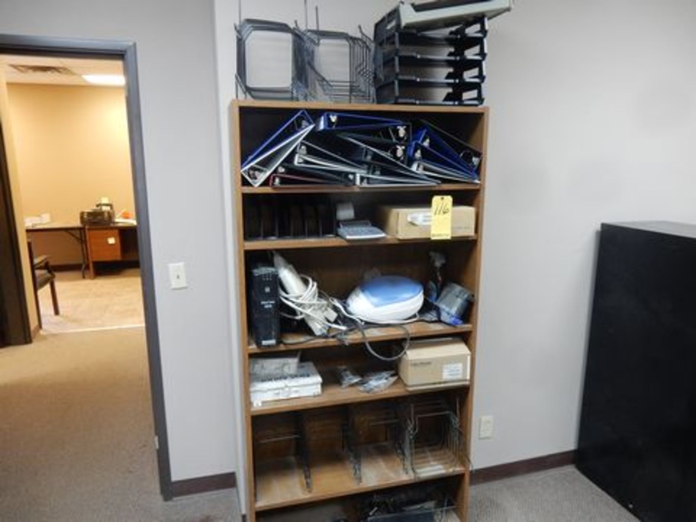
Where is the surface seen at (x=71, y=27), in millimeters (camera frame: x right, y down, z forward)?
(-1036, -875, 1734)

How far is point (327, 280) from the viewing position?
1868mm

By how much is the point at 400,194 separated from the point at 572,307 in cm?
107

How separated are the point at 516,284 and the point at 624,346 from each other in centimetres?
54

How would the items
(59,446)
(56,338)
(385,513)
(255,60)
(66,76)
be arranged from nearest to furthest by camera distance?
(255,60) < (385,513) < (59,446) < (56,338) < (66,76)

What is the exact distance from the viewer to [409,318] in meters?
1.75

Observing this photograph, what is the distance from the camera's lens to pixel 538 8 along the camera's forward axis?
1.89 meters

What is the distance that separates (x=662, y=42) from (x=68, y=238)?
6.69m

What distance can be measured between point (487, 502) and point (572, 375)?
2.46ft

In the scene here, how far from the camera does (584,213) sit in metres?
2.16

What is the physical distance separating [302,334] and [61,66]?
495 cm

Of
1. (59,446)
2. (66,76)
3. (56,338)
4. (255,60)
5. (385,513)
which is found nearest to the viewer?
(255,60)

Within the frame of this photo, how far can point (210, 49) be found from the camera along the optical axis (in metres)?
1.85

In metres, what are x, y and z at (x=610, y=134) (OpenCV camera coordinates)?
(1.20, -0.58, 2.11)

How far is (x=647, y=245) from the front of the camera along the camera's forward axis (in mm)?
1951

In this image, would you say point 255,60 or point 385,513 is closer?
point 255,60

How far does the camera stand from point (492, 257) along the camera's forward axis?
2.05 metres

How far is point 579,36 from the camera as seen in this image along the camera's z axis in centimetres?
198

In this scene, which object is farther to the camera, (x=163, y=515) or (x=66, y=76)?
(x=66, y=76)

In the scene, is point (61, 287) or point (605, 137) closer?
point (605, 137)

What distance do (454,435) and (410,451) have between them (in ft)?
0.65

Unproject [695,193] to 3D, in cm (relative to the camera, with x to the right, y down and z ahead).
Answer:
(173, -34, 230)

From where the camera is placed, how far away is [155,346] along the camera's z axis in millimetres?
2029
